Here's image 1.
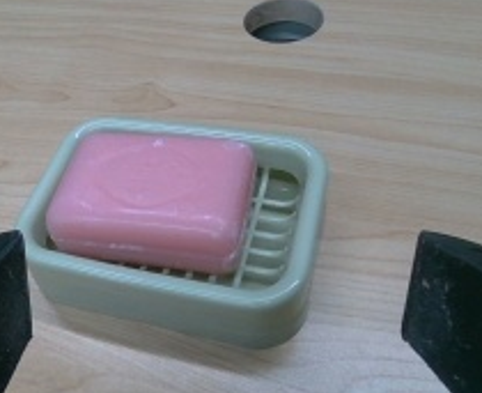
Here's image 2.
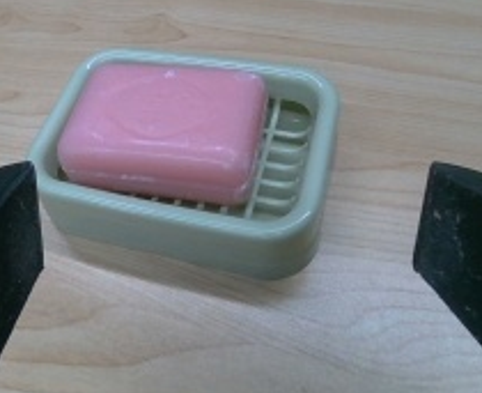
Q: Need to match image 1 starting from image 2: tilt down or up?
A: up
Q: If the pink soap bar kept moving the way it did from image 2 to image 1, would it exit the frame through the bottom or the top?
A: the bottom
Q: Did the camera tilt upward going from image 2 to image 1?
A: yes
